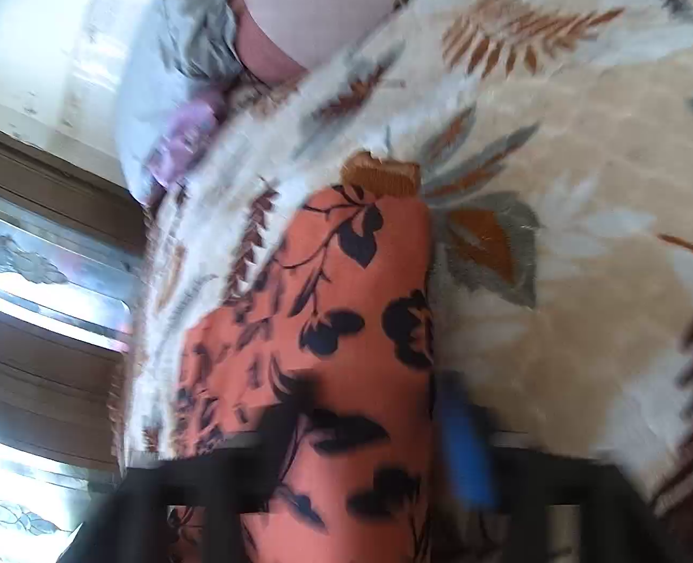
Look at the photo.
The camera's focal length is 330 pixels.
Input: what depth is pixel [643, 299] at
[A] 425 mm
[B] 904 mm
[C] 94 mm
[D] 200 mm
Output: C
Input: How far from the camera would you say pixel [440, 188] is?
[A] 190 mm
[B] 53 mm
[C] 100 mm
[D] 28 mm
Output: A
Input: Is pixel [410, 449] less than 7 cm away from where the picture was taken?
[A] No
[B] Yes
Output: A
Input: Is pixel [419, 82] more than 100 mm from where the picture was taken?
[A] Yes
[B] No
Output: A
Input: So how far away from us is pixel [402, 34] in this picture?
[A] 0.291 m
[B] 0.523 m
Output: A
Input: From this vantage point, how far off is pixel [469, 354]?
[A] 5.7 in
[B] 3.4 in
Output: A
